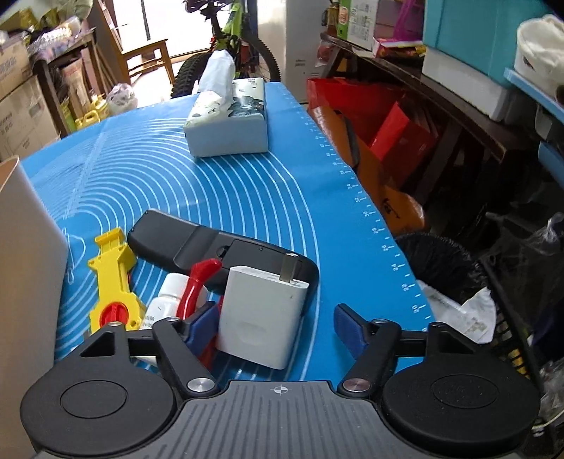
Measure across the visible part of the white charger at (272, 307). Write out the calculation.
Real size ~ 4.4 cm
Edges: (224, 295), (300, 315)
Size in pixels = sqrt((300 - 224)**2 + (315 - 295)**2) = 79 px
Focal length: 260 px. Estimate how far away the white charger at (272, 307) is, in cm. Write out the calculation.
Distance from the camera = focal length * real size / size in pixels = 260 * 4.4 / 79 = 14.5 cm
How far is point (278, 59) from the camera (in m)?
1.20
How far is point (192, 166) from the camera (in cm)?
28.0
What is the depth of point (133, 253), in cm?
19.8
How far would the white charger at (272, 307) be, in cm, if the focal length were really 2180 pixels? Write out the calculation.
Distance from the camera = focal length * real size / size in pixels = 2180 * 4.4 / 79 = 121.4 cm
